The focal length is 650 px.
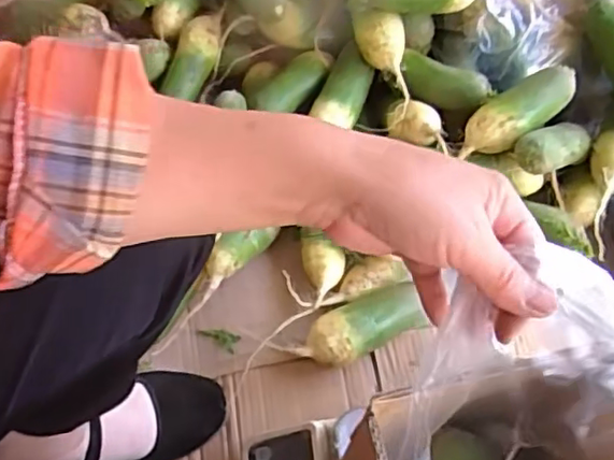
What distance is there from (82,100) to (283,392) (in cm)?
48.5

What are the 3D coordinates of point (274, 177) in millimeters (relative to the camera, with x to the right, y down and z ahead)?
(-15, -24, 298)

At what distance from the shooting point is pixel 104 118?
0.943 feet

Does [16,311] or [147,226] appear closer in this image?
[147,226]

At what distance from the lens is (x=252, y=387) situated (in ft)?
2.346

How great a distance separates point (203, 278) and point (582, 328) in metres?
0.446

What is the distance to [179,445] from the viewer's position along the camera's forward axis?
26.23 inches

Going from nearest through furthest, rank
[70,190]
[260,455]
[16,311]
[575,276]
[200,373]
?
[70,190] < [575,276] < [16,311] < [260,455] < [200,373]

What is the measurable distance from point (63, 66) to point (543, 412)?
1.164ft

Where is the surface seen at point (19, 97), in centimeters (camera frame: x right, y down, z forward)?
(-12.6, -5.8, 28.0)

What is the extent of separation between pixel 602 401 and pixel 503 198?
131 mm

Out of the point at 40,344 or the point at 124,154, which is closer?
the point at 124,154

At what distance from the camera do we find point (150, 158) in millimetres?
292

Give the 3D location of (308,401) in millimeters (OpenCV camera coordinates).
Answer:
(1, 180, 695)

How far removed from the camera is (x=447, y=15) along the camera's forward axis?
816 millimetres

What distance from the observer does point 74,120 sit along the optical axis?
281mm

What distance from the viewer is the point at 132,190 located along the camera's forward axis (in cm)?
29.3

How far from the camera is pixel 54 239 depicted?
0.288 metres

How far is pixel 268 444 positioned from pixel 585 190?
464mm

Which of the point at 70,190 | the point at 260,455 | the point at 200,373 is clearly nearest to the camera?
the point at 70,190

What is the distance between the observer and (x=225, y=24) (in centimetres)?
84.0

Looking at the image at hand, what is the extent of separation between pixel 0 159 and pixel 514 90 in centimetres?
60.7
